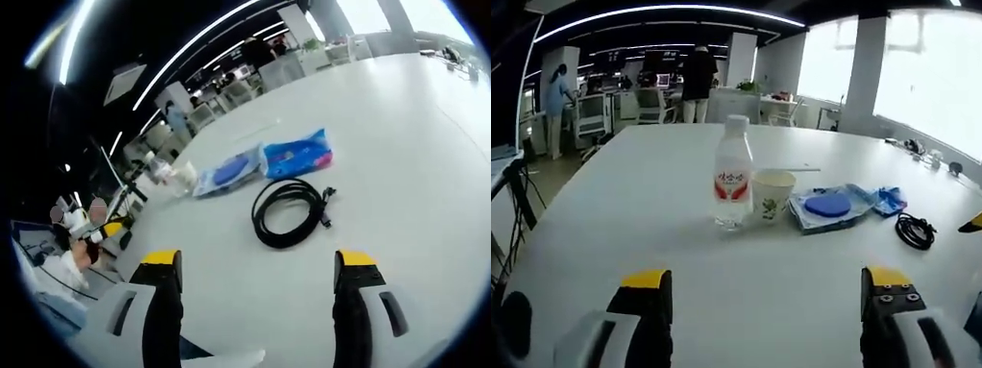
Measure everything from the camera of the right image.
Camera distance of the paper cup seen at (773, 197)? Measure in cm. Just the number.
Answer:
31
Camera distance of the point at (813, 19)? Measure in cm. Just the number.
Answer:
314
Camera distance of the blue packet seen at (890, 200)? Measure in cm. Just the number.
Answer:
41
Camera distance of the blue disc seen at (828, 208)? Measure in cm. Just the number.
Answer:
37
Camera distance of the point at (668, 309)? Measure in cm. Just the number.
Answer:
8
